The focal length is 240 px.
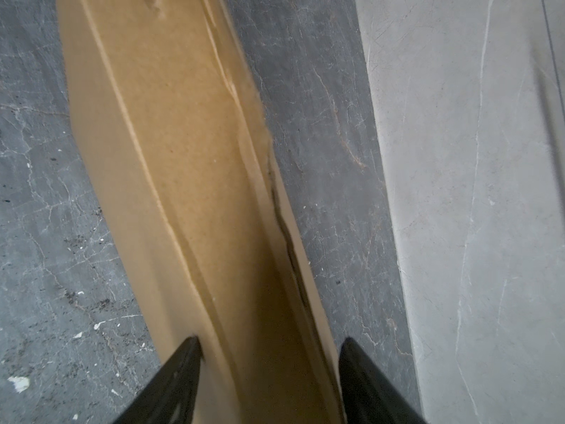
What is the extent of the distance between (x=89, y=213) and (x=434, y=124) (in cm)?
50.8

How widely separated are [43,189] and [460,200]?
537mm

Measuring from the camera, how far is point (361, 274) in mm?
397

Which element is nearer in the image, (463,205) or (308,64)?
(308,64)

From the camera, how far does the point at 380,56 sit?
1.594 ft

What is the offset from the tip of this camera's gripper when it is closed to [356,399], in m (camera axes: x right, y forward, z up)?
(0.030, -0.017, -0.005)

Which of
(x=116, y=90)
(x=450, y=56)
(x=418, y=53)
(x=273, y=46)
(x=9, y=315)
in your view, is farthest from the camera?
(x=418, y=53)

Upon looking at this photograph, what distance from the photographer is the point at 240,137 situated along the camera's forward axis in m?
0.083

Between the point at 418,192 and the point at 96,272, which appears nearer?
the point at 96,272

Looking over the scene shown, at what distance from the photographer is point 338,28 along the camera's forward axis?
43.5cm

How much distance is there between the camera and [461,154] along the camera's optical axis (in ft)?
1.334

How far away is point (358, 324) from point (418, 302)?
178 mm

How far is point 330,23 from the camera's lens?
42.3 cm

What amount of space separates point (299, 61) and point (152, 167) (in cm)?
36.2

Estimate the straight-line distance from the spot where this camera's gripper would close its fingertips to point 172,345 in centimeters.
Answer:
7.2

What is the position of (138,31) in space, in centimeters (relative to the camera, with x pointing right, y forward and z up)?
(-4.4, 7.1, 5.2)

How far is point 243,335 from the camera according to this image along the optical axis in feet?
0.258

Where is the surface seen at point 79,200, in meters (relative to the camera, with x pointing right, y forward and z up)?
(-0.169, 0.189, 0.009)

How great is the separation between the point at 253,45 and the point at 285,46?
5.8 centimetres

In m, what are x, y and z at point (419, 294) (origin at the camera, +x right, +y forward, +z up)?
(0.265, 0.479, -0.152)

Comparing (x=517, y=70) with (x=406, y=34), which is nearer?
(x=517, y=70)

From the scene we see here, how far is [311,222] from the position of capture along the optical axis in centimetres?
34.2

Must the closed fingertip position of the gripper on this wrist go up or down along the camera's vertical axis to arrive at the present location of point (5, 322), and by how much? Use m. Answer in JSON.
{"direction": "down", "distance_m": 0.022}

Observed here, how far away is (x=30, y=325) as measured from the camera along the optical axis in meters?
0.164

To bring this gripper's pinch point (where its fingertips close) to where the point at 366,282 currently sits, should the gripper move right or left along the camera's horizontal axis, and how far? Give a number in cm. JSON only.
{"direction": "right", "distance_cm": 14.3}

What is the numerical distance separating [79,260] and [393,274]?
462mm

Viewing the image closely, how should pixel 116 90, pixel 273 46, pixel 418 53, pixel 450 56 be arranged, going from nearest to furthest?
pixel 116 90 → pixel 273 46 → pixel 450 56 → pixel 418 53
